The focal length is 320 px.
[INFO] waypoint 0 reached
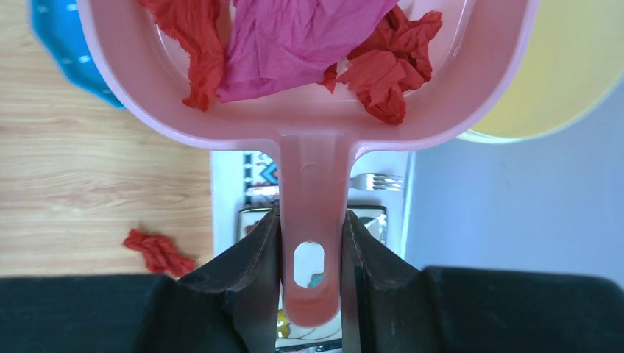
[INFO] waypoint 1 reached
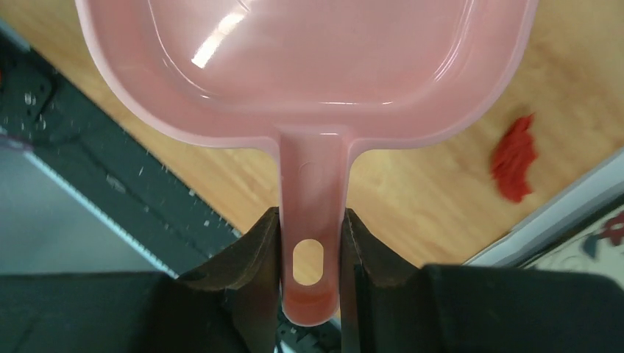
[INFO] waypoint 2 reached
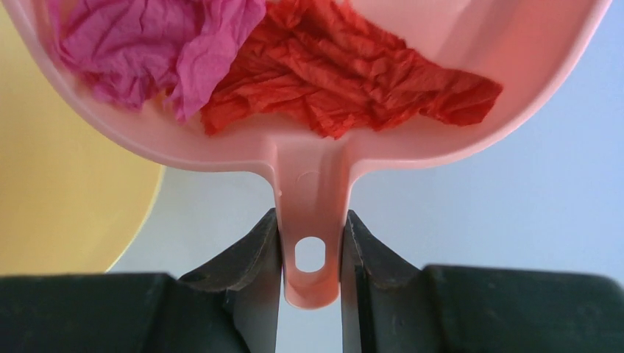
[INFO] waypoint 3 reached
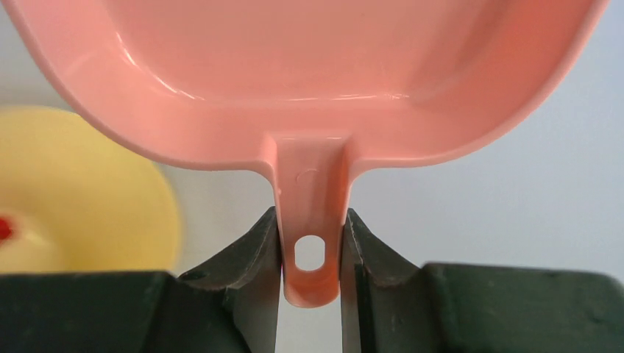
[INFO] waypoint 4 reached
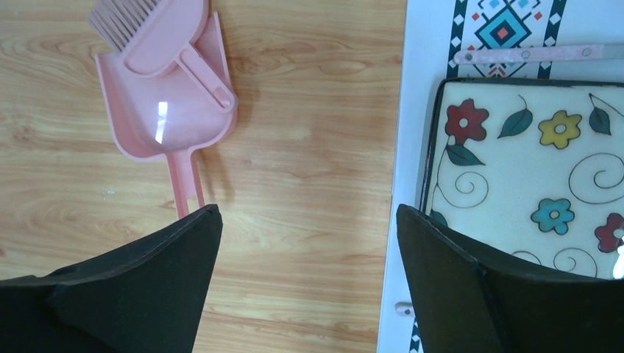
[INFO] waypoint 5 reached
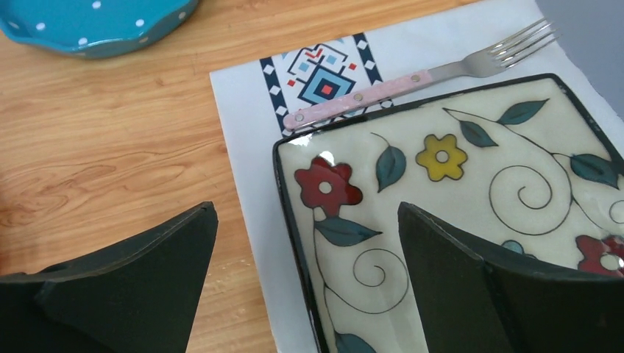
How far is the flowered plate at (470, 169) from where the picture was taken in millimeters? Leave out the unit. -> 207
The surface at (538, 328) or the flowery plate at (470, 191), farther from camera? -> flowery plate at (470, 191)
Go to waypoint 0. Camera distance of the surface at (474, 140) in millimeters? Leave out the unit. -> 228
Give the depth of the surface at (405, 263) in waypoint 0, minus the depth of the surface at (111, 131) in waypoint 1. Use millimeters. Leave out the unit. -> -310
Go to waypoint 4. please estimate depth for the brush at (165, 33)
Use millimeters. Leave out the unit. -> 315
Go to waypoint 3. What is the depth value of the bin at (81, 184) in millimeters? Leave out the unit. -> 410
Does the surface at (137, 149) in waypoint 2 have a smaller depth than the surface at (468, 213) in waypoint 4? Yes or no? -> Yes
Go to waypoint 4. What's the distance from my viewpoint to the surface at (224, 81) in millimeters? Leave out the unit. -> 299
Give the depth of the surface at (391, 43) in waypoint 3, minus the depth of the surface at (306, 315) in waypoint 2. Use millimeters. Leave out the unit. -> -127
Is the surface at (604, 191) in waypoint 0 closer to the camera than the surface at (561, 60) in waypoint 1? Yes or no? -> Yes
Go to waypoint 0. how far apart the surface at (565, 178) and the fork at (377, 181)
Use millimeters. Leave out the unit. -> 220
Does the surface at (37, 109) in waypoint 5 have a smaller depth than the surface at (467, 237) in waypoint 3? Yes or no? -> Yes
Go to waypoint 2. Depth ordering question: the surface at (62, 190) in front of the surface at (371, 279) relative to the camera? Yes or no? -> No
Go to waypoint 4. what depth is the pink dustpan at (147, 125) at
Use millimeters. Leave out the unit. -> 348
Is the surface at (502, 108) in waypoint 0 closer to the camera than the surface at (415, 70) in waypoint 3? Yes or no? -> No
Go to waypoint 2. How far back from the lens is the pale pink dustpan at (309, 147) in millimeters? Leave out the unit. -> 106
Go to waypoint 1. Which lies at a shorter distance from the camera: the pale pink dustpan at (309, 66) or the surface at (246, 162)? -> pale pink dustpan at (309, 66)
